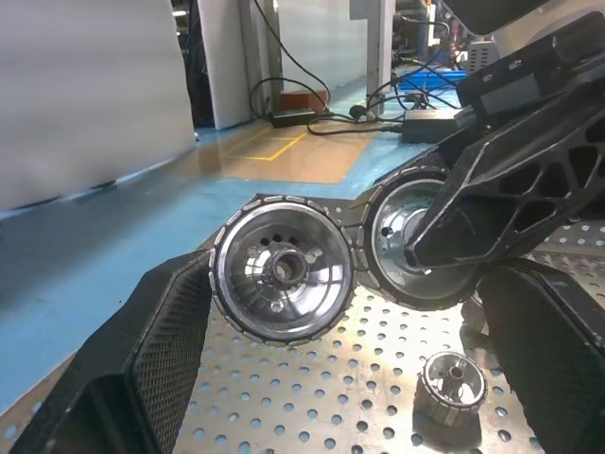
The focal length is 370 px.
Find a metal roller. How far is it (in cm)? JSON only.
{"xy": [280, 262], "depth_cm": 9.3}
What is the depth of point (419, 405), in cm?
20.5
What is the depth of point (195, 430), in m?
0.203
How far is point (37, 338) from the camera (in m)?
0.279
